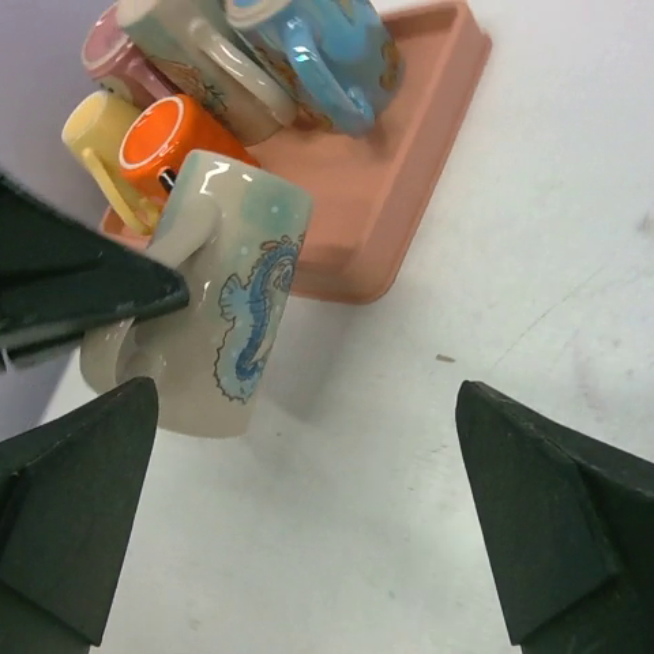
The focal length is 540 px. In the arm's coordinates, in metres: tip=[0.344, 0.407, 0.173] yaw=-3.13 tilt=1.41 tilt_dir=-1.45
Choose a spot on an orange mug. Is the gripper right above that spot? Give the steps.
Orange mug: pixel (173, 128)
Going straight down, the gripper lands at: (494, 496)
Offset right in the image ≈ -0.163 m
Offset up in the image ≈ 0.266 m
Image right, in the arm's axes = (cos(yaw), sin(yaw)) = (cos(-3.13), sin(-3.13)) = (-1.000, -0.012)
Image up, in the arm's axes = (-sin(yaw), cos(yaw)) = (0.012, -1.000)
Move = offset right * image right + offset up * image up = -0.163 * (-1.000, -0.012) + 0.266 * (0.012, -1.000) = (0.166, -0.264) m
New position = tip + move = (0.344, 0.407) + (0.166, -0.264) = (0.510, 0.143) m
Length of the move = sqrt(0.166^2 + (-0.264)^2) = 0.312 m
Lined up (within 0.02 m)? 0.312 >= 0.02, so no
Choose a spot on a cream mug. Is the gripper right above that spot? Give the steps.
Cream mug: pixel (233, 224)
Going straight down, the gripper lands at: (494, 496)
Offset right in the image ≈ -0.063 m
Offset up in the image ≈ 0.110 m
Image right, in the arm's axes = (cos(yaw), sin(yaw)) = (cos(-3.13), sin(-3.13)) = (-1.000, -0.012)
Image up, in the arm's axes = (-sin(yaw), cos(yaw)) = (0.012, -1.000)
Move = offset right * image right + offset up * image up = -0.063 * (-1.000, -0.012) + 0.110 * (0.012, -1.000) = (0.064, -0.109) m
New position = tip + move = (0.344, 0.407) + (0.064, -0.109) = (0.408, 0.298) m
Length of the move = sqrt(0.064^2 + (-0.109)^2) = 0.126 m
Lined up (within 0.02 m)? 0.126 >= 0.02, so no
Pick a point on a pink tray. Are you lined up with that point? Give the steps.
Pink tray: pixel (379, 211)
Going straight down, the gripper lands at: (494, 496)
Offset right in the image ≈ -0.033 m
Offset up in the image ≈ 0.174 m
Image right, in the arm's axes = (cos(yaw), sin(yaw)) = (cos(-3.13), sin(-3.13)) = (-1.000, -0.012)
Image up, in the arm's axes = (-sin(yaw), cos(yaw)) = (0.012, -1.000)
Move = offset right * image right + offset up * image up = -0.033 * (-1.000, -0.012) + 0.174 * (0.012, -1.000) = (0.035, -0.174) m
New position = tip + move = (0.344, 0.407) + (0.035, -0.174) = (0.379, 0.233) m
Length of the move = sqrt(0.035^2 + (-0.174)^2) = 0.177 m
Lined up (within 0.02 m)? 0.177 >= 0.02, so no
